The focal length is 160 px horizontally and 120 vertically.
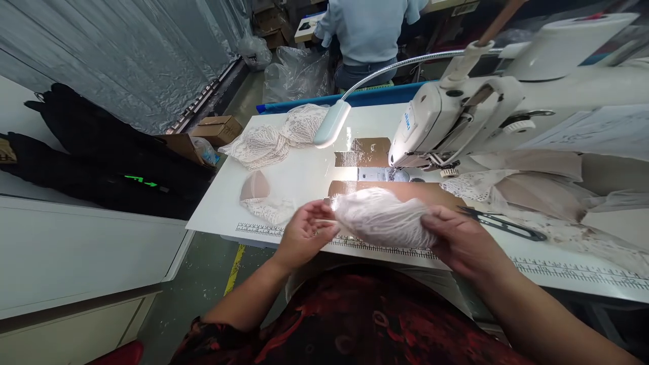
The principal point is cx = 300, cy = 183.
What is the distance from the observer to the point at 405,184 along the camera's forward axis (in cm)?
32.8

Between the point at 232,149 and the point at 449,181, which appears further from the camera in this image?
the point at 232,149

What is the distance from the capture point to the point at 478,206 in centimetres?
27.6

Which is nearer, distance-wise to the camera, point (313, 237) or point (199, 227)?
point (313, 237)

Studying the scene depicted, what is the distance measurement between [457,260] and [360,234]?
0.369 ft

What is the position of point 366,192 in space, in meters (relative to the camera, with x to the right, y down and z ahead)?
(0.100, 0.019, 0.239)

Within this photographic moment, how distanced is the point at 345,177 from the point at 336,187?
39 mm

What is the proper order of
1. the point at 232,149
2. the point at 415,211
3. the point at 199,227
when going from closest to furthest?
the point at 415,211
the point at 199,227
the point at 232,149

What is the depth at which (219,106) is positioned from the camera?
6.481 ft

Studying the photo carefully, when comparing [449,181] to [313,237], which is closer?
[313,237]

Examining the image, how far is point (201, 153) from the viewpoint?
1414mm

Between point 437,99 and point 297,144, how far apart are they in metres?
0.320

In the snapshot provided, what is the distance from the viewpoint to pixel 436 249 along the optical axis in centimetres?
21.4

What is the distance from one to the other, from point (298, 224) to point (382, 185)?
21.7 cm

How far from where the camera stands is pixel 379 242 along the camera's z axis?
0.711ft

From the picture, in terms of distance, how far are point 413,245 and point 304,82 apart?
4.721 feet

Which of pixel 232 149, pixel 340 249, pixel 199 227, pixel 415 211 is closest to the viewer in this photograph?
pixel 415 211

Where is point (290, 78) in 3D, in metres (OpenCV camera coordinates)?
(-0.074, -0.996, 1.143)

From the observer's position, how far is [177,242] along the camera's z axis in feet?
3.676

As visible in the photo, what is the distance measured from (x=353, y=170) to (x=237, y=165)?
31.8 cm

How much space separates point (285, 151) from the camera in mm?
434

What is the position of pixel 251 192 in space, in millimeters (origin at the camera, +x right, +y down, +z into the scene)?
(-116, 30, 372)

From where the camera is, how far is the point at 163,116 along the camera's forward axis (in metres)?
1.425
